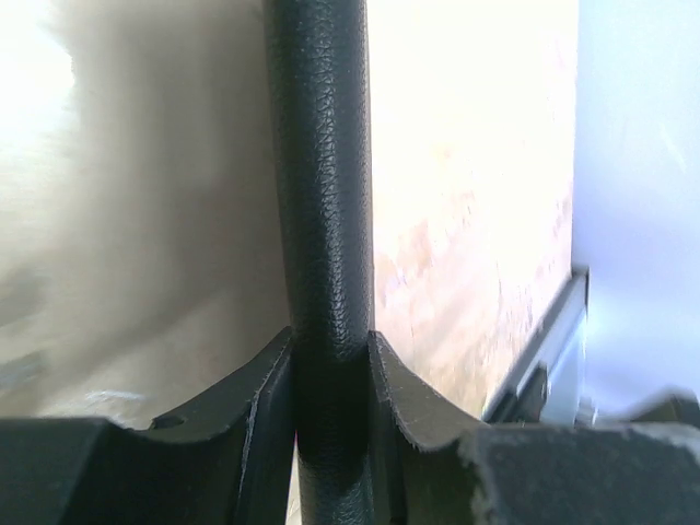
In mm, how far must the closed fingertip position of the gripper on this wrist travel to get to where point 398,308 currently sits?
142

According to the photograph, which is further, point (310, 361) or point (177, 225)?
point (177, 225)

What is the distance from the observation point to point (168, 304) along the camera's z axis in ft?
0.540

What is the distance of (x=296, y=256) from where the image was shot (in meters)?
0.118

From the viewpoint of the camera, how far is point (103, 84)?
135mm

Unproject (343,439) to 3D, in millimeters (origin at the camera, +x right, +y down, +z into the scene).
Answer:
(-4, 52, 127)

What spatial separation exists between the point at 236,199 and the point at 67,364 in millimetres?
85

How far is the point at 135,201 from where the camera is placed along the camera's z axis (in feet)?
0.487

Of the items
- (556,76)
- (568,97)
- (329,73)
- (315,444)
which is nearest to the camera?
(329,73)

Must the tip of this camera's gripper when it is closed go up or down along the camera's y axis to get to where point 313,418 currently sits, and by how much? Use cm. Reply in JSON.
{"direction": "down", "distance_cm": 2.1}

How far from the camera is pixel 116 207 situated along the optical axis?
0.473 feet

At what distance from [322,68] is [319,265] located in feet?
0.164

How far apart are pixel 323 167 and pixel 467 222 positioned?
245 mm

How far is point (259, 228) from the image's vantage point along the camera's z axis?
19.0cm

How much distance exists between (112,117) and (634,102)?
560 mm

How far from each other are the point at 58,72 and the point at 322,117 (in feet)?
0.278

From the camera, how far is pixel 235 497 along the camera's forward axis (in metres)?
0.065

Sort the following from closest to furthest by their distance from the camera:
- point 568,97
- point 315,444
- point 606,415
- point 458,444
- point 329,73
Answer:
point 458,444, point 329,73, point 315,444, point 568,97, point 606,415

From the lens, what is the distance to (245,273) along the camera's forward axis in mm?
188

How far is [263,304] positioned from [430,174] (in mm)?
149

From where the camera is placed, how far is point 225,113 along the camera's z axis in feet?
0.551

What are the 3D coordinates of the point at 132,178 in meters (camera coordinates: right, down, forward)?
(-0.078, -0.030, 0.147)

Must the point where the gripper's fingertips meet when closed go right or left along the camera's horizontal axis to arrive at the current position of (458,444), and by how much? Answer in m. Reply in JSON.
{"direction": "right", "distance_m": 0.017}

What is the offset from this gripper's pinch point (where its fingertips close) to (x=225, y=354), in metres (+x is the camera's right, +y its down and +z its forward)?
(-0.050, 0.015, 0.040)

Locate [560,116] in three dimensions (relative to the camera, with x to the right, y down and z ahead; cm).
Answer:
(21.9, -16.1, 45.6)

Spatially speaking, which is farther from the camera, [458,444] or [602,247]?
[602,247]

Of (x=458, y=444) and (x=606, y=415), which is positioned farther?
(x=606, y=415)
